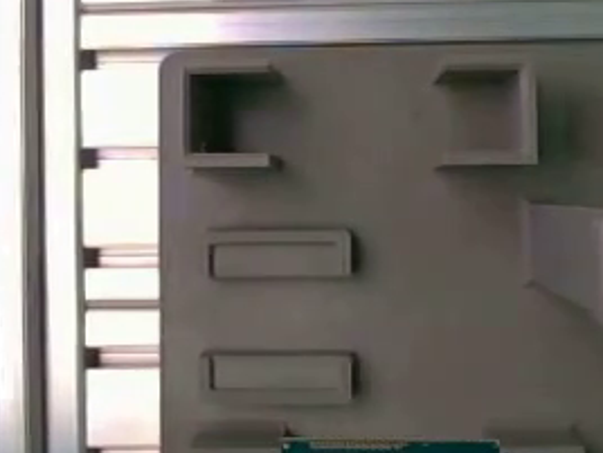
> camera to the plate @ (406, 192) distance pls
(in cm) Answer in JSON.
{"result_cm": 34.8}
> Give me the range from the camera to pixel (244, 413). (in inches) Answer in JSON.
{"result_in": 14.0}
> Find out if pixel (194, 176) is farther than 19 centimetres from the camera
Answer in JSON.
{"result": true}
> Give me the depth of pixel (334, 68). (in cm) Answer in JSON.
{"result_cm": 34.9}
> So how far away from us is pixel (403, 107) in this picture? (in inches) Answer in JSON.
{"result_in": 13.6}
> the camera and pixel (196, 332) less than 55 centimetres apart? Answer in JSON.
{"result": true}
